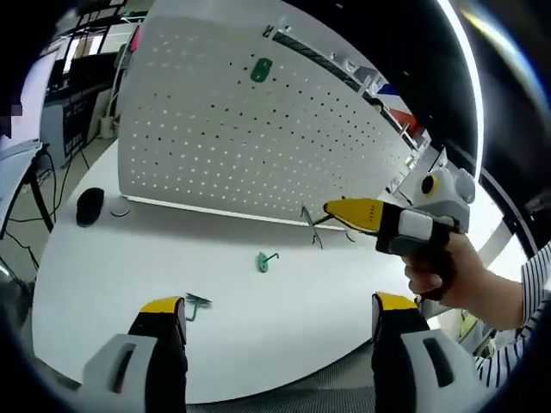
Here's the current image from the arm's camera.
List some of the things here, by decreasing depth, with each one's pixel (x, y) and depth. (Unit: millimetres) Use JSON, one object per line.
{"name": "white pegboard", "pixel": [215, 116], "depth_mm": 261}
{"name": "green plastic piece", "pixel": [260, 72], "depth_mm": 226}

